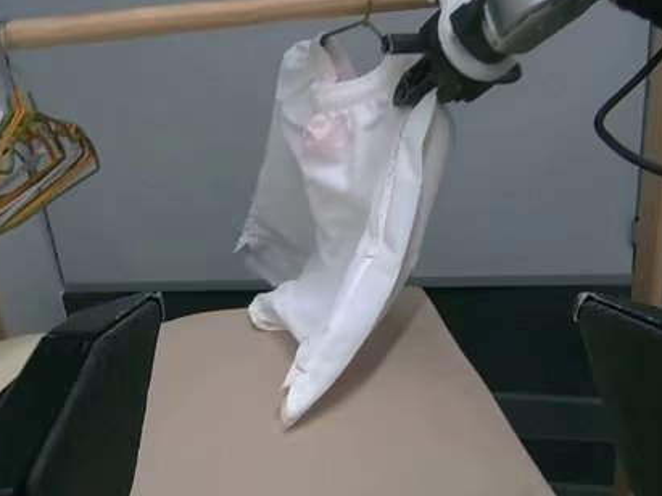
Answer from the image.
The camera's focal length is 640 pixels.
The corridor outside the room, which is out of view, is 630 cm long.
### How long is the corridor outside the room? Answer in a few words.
630 cm

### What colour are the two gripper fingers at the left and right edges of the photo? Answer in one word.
Black

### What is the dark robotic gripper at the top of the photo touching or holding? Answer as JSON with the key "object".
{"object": "white garment"}

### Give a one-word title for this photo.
Laundry

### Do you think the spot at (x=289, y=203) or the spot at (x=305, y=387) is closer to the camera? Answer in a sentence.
Between the spot at (x=305, y=387) and the spot at (x=289, y=203), the nearer to the camera turns out to be the spot at (x=305, y=387).

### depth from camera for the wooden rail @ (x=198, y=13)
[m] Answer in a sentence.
The camera sees the wooden rail @ (x=198, y=13) at a depth of 0.62 meters.

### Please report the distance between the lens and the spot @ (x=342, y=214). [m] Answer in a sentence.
In camera coordinates, the spot @ (x=342, y=214) has a depth of 0.60 meters.

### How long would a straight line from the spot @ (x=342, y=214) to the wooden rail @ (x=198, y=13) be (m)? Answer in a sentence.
The segment joining the spot @ (x=342, y=214) and the wooden rail @ (x=198, y=13) has a length of 0.24 meters.

